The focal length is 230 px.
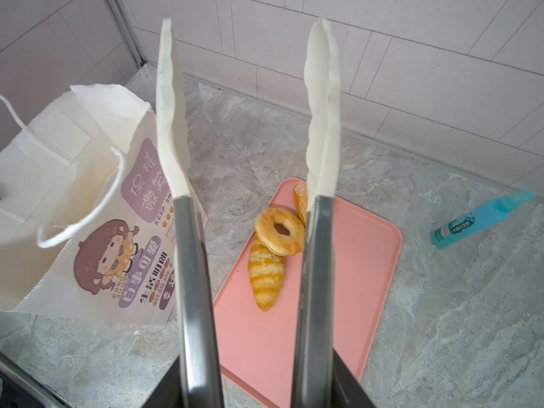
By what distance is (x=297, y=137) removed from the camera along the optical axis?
0.59 metres

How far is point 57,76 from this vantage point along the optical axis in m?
0.55

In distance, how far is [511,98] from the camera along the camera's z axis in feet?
1.47

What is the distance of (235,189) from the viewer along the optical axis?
0.52m

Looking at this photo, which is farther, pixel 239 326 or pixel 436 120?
pixel 436 120

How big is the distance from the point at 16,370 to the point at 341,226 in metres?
0.64

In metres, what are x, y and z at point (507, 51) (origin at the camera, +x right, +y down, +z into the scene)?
(0.365, -0.222, 0.406)

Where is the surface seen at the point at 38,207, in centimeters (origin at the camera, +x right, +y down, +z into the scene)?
(-27.4, 0.4, 25.0)

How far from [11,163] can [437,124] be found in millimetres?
709

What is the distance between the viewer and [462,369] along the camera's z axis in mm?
387

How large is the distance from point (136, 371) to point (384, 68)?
69.6cm

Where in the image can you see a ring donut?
(281, 245)

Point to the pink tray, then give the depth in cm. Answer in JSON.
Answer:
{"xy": [349, 282], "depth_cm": 43.6}

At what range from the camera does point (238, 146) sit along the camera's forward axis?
57.1 cm

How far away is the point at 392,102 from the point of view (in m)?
0.54

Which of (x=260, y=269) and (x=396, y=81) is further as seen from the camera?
(x=396, y=81)

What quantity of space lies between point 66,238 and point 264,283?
0.935 ft

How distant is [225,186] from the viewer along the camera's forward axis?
522 mm

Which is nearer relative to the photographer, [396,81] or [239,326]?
[239,326]
